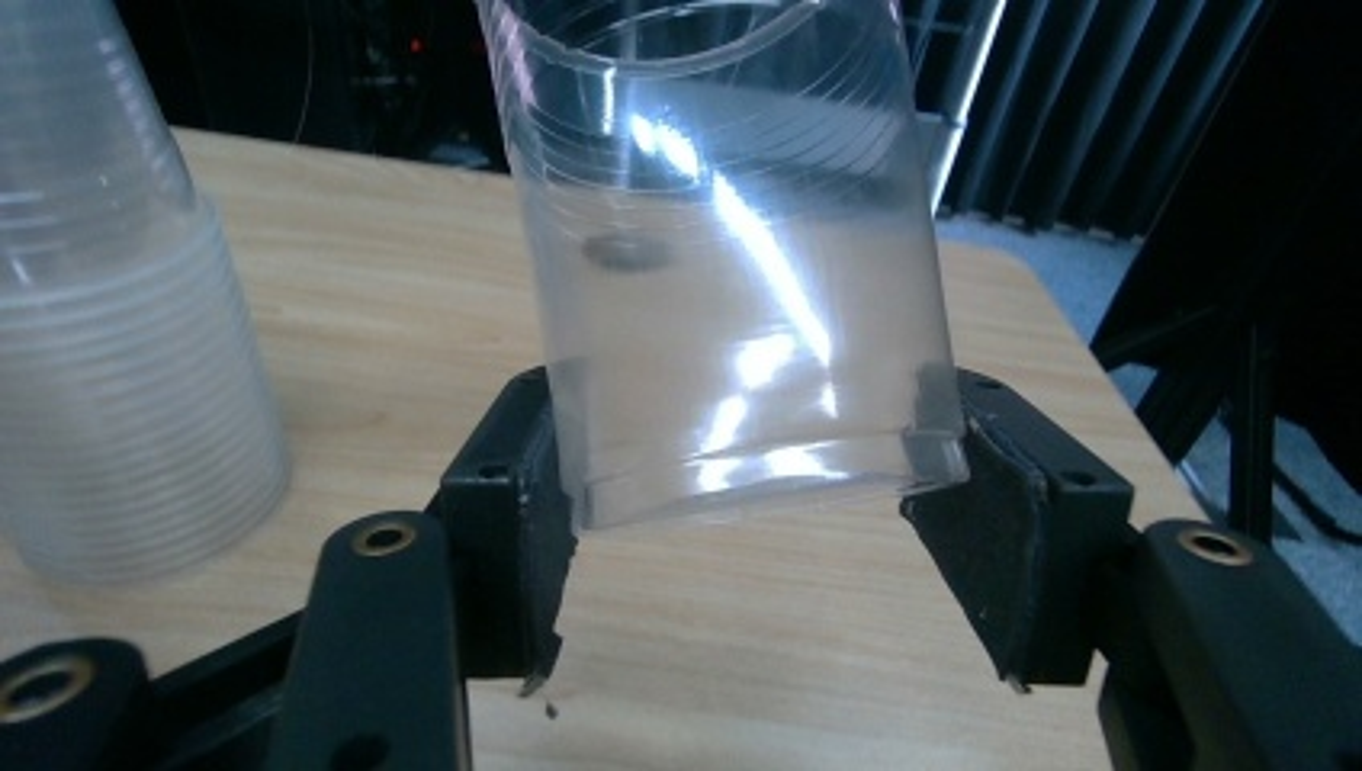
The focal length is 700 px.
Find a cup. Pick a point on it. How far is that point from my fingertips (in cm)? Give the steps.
Where the fingertips would meet: at (735, 425), depth ≈ 11.2 cm
Cup: at (711, 120), depth ≈ 7.4 cm
Forward = object depth - fingertip depth = 7.4 - 11.2 = -3.8 cm
Right of the fingertips ≈ -0.5 cm
Down from the fingertips ≈ -3.5 cm
Distance = √(forward² + right² + down²) = √((-3.8)² + (-0.5)² + (-3.5)²) = 5.2 cm
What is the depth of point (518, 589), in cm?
7.2
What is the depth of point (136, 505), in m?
0.179
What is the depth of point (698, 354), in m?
0.075
